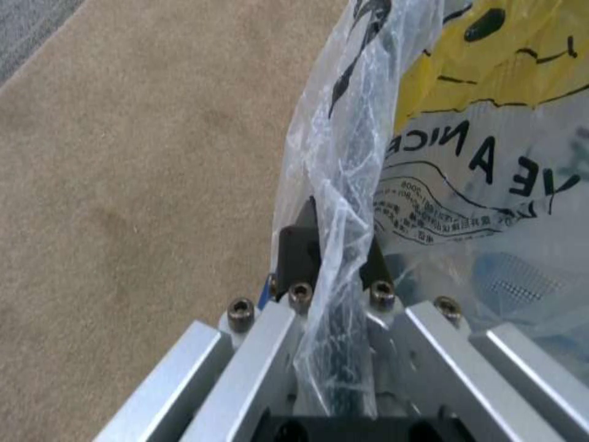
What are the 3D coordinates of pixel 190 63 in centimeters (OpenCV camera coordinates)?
(-19.4, -22.2, 55.2)

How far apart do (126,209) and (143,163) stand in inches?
2.47

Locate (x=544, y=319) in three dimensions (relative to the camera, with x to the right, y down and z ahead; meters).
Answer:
(0.185, 0.054, 0.222)

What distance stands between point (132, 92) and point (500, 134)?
536mm

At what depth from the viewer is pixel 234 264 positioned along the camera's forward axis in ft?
1.480

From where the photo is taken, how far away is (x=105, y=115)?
19.20 inches

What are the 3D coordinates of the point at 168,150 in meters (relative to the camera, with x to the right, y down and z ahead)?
(-0.207, -0.089, 0.489)

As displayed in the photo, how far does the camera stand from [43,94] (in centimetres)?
47.8

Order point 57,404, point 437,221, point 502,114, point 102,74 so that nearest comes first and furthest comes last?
point 502,114 < point 437,221 < point 57,404 < point 102,74

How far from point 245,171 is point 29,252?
0.311m

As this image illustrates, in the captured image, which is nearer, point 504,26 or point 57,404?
point 504,26

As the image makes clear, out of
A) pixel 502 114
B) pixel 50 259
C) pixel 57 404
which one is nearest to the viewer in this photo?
pixel 502 114

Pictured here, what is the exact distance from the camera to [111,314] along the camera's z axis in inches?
15.67

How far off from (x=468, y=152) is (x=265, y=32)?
514 millimetres

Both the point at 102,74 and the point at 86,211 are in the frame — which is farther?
the point at 102,74

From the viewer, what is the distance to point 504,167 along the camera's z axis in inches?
7.67

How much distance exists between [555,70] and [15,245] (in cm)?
57.7

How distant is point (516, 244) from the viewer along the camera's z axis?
0.715 feet

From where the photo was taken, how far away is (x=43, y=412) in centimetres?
35.2

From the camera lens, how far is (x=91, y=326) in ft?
1.276

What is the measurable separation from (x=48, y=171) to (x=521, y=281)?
58.6 centimetres

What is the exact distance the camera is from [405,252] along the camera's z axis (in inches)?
11.18

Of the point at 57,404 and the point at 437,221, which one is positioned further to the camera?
the point at 57,404
